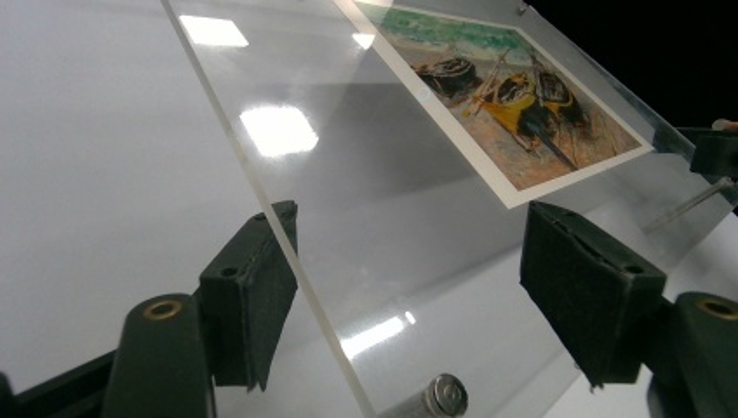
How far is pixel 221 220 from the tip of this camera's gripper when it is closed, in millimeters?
84

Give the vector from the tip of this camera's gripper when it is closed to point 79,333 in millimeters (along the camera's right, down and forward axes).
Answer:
(-99, 31, 2)

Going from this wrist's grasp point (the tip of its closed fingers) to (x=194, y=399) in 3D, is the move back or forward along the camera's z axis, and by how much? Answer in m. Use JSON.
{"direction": "back", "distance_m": 0.065}

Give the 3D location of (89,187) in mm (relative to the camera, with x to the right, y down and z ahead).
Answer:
(-107, -9, 143)

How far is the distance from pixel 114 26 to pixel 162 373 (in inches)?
8.55

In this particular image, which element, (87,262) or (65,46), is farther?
(65,46)

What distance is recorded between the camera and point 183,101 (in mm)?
188

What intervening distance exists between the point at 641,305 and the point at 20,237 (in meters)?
0.176

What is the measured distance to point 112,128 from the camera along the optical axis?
163 mm

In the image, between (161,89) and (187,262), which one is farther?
(161,89)

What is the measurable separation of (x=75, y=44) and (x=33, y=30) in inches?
0.64

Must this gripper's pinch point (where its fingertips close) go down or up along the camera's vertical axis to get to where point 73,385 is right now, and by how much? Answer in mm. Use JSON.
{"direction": "down", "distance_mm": 20}

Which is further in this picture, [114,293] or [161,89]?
[161,89]

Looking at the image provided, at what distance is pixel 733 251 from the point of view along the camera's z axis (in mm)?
375

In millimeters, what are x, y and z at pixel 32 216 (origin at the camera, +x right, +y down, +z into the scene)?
(-117, 3, 130)

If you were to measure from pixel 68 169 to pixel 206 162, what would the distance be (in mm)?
50

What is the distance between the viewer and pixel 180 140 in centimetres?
17.3

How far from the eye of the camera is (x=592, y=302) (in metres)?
0.079

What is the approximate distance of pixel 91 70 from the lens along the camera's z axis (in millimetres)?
176

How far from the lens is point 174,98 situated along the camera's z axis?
187 millimetres

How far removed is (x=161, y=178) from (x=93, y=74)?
0.225 feet

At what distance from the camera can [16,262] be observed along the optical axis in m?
0.119

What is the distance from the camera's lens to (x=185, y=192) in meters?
0.158

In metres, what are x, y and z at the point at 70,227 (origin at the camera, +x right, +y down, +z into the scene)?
(-0.106, 0.006, 0.132)
